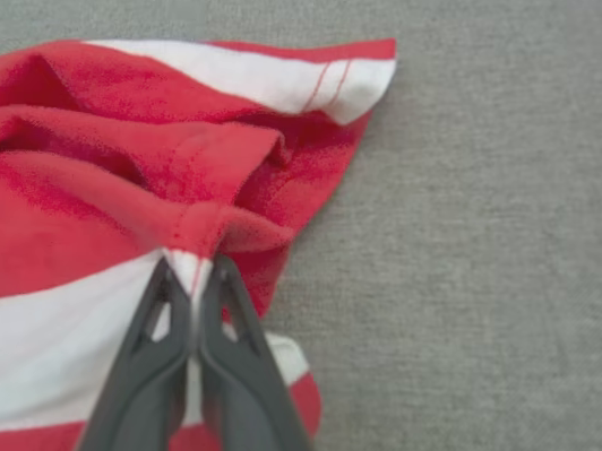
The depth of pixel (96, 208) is 14.1 cm.
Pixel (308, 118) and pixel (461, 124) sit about 5.2 cm from each other.
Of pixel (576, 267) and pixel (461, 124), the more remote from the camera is pixel (461, 124).
